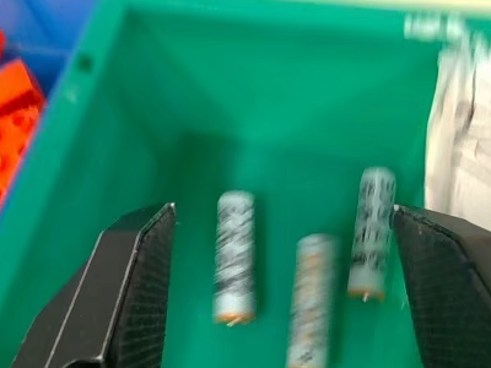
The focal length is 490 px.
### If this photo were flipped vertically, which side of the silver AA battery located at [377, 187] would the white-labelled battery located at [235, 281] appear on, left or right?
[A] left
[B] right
A

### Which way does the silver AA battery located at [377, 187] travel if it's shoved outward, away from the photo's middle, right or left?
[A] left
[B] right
B

